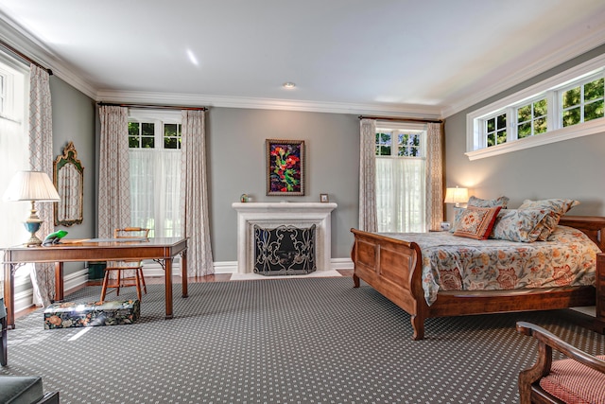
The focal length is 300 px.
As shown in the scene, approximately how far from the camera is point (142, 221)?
15.6 feet

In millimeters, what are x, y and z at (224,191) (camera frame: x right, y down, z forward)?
(-1291, -172, 4926)

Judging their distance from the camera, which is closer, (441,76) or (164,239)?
(164,239)

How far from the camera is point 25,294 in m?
3.27

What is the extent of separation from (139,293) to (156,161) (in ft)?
7.46

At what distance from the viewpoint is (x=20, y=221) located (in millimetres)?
3258

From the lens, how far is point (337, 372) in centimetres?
198

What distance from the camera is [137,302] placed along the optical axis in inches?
114

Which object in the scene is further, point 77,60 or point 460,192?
point 460,192

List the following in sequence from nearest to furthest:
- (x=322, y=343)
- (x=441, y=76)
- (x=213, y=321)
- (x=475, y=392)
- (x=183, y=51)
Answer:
(x=475, y=392) → (x=322, y=343) → (x=213, y=321) → (x=183, y=51) → (x=441, y=76)

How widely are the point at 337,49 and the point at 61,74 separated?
3480 mm

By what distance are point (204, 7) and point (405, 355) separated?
10.9 ft

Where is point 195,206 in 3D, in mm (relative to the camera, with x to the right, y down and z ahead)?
(-1699, 75, 4711)

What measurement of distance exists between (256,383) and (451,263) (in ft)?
5.94

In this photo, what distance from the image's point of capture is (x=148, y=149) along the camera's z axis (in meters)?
4.79

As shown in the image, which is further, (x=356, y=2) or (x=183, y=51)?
(x=183, y=51)

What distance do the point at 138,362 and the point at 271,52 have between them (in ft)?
10.7

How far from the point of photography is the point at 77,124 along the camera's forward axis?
13.6ft

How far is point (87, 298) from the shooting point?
3551 millimetres

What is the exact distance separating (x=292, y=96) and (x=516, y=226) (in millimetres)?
3529

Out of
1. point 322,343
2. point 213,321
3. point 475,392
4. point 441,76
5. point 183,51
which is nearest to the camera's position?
point 475,392

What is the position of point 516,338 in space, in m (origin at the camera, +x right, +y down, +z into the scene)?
(1.81, 1.15, 2.51)

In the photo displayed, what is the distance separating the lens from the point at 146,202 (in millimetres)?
4754
